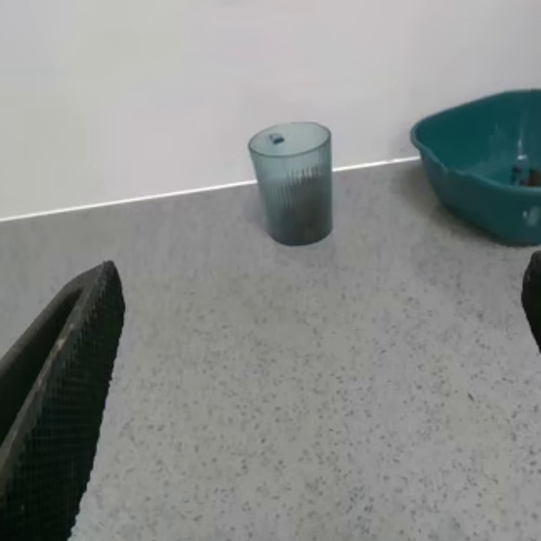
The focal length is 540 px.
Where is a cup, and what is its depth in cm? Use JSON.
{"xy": [291, 182], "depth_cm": 53.2}
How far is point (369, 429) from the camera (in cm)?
38.8
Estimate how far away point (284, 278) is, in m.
0.547
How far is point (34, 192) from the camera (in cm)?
72.1
